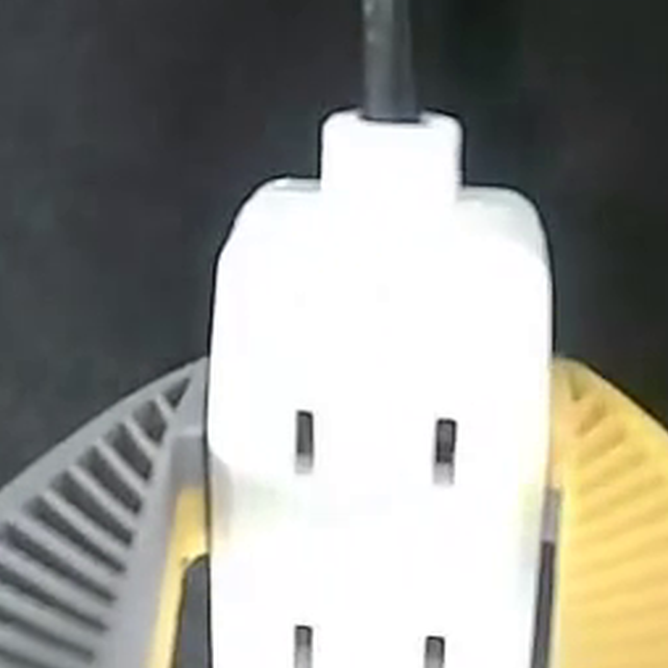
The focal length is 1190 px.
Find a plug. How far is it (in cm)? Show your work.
Location: (382, 343)
Endpoints: (207, 418), (549, 430)
Span in the image = sqrt((549 - 207)**2 + (430 - 418)**2) = 342 px
Real span ~ 2.9 cm
Distance from the camera = focal length * real span / span in the image = 1190 * 2.9 / 342 = 10.1 cm
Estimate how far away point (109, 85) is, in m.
0.12
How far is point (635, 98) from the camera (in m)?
0.12
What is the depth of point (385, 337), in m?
0.10
